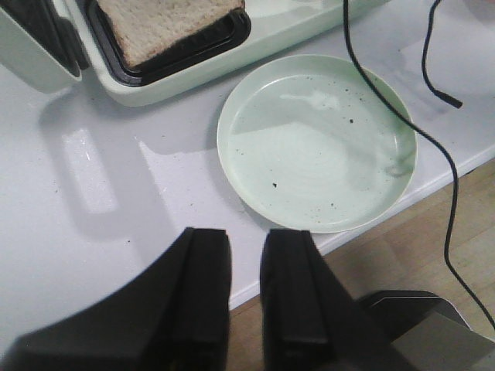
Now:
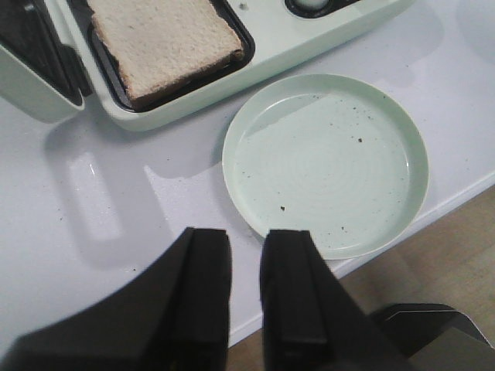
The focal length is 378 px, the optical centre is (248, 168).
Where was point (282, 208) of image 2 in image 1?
[274, 184]
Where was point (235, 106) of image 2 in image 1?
[230, 85]
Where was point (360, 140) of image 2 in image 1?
[351, 121]
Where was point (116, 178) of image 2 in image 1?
[111, 153]
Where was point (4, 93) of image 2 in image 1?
[4, 60]
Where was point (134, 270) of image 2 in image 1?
[128, 242]
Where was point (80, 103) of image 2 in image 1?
[77, 75]
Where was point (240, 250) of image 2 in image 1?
[232, 224]
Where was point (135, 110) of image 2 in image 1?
[131, 84]
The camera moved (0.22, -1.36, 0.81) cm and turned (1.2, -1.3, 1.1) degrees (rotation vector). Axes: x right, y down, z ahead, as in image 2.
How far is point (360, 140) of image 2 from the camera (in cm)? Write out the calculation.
Same point in image 1: (351, 121)
Lens distortion: small
With the camera's turn undone = (351, 121) rotated by (-1.2, 1.3, -1.1) degrees = (359, 127)
Disparity in y = 127 - 140 = -13 px
Pixels from centre = 127 - 168 = -41 px
Depth = (focal length * move down - pixels from centre * move ahead) / disparity = (378 * (-1.36) - (-41) * 0.81) / (-13) = (-514.08 - (-33.21)) / (-13) = -480.87 / (-13) = 37.0 cm
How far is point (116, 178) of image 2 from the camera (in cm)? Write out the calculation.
Same point in image 1: (111, 153)
Lens distortion: small
With the camera's turn undone = (111, 153) rotated by (-1.2, 1.3, -1.1) degrees = (121, 164)
Disparity in y = 164 - 178 = -14 px
Pixels from centre = 164 - 168 = -4 px
Depth = (focal length * move down - pixels from centre * move ahead) / disparity = (378 * (-1.36) - (-4) * 0.81) / (-14) = (-514.08 - (-3.24)) / (-14) = -510.84 / (-14) = 36.5 cm
